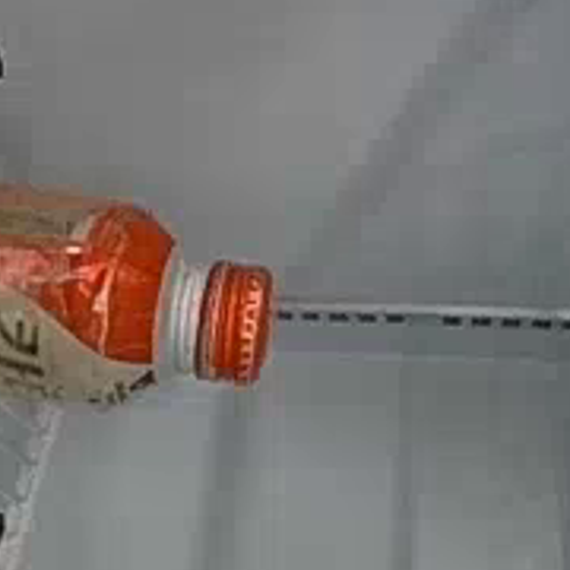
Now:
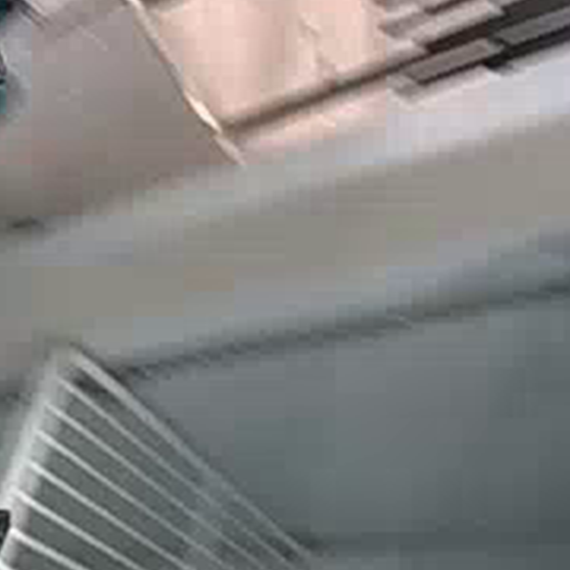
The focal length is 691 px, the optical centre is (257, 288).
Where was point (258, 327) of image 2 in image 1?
out of view
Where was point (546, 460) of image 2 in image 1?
[523, 172]
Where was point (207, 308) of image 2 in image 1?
out of view
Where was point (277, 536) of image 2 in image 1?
hidden
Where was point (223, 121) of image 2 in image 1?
out of view
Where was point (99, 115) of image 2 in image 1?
out of view
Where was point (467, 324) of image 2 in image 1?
out of view
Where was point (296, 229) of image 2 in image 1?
out of view
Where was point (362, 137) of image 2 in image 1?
out of view
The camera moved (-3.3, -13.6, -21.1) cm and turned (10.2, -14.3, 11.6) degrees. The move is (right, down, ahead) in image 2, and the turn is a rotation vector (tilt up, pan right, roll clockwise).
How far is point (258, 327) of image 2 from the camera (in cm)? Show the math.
Same point in image 1: out of view, so can't triangulate
Estimated depth ≈ 37.1 cm
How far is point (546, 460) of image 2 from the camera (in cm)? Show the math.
Same point in image 1: (523, 172)
Lens distortion: small
Corrected for the turn = (523, 172) rotated by (-10.2, 14.3, -11.6) degrees = (716, 213)
Shift in y = 213 - 460 = -247 px
Pixels from centre = 213 - 288 = -75 px
Depth = (focal length * move down - pixels from centre * move ahead) / shift = (691 * (-13.6) - (-75) * (-21.1)) / (-247) = (-9397.6 - 1582.5) / (-247) = -10980.1 / (-247) = 44.5 cm
